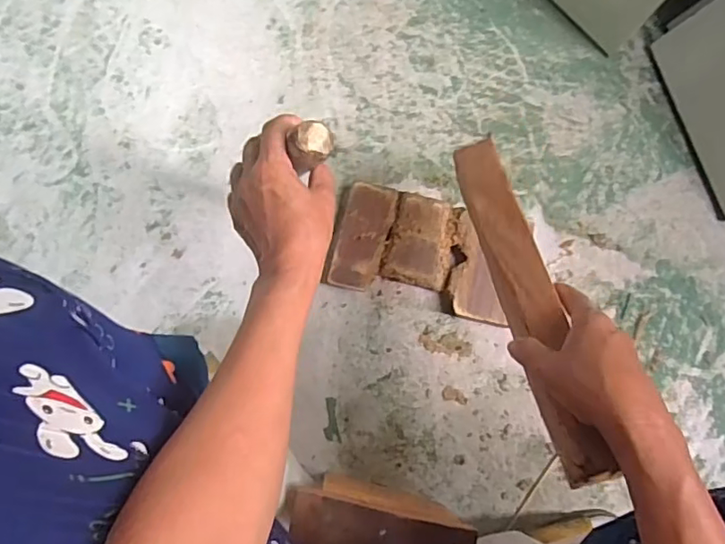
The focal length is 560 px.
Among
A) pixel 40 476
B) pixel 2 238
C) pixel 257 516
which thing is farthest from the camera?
pixel 2 238

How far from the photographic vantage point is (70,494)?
0.961ft

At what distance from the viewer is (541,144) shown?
683 mm

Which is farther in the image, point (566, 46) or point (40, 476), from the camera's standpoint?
point (566, 46)

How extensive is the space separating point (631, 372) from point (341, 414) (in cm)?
33.9

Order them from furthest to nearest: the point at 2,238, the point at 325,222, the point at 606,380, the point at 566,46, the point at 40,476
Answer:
the point at 566,46 > the point at 2,238 > the point at 325,222 > the point at 606,380 > the point at 40,476

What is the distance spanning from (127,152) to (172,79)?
102mm

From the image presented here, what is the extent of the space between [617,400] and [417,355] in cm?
30.4

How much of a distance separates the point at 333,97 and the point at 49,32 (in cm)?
33.7

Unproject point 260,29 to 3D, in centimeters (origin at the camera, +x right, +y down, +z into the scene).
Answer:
(-12.2, -29.2, 67.9)

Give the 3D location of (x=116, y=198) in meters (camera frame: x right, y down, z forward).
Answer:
(-0.281, -0.085, 0.645)

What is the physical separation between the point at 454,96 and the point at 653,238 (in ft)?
0.963

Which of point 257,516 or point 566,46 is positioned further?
point 566,46

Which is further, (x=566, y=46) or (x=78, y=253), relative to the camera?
(x=566, y=46)

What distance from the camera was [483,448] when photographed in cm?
62.7

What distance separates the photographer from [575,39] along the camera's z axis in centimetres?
69.7

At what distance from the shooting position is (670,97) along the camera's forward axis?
68.9 cm

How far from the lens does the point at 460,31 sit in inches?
27.28

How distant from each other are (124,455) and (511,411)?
0.441m

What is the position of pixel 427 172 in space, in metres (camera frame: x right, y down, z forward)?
(0.078, -0.119, 0.674)

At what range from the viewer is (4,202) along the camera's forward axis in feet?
2.069

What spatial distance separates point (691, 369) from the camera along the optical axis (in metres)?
0.648

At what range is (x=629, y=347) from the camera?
38.8 cm
